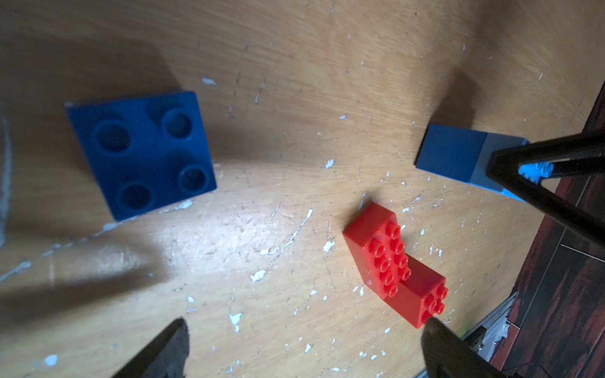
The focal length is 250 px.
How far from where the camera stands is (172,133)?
75mm

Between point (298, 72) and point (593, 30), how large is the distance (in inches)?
19.41

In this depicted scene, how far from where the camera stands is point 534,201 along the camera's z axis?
0.442ft

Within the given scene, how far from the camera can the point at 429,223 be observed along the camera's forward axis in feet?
0.81

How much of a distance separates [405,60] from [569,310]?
0.77m

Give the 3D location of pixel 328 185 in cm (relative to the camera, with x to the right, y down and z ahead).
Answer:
(1.6, -0.2, 15.2)

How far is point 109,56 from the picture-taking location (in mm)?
78

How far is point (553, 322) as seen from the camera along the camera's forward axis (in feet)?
1.98

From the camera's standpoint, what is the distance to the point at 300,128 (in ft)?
0.42

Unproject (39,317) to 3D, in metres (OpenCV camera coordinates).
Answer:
(-0.094, 0.043, 0.089)

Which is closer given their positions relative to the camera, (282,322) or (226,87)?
(226,87)

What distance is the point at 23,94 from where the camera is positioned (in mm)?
70

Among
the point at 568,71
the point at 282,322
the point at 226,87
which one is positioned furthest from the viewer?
the point at 568,71

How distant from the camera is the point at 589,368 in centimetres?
56.4

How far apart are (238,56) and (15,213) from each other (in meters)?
0.09

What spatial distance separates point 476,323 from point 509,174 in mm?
506

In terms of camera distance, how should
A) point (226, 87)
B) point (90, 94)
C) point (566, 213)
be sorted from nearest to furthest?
point (90, 94) < point (226, 87) < point (566, 213)

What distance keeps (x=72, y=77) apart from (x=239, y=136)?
0.183ft

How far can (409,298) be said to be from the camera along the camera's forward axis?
0.20 m

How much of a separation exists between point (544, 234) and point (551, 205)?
0.65 m

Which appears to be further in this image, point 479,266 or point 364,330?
point 479,266

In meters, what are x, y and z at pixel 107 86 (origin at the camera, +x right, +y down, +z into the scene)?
(-0.063, -0.031, 0.080)

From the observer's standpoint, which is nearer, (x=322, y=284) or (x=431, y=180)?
(x=322, y=284)
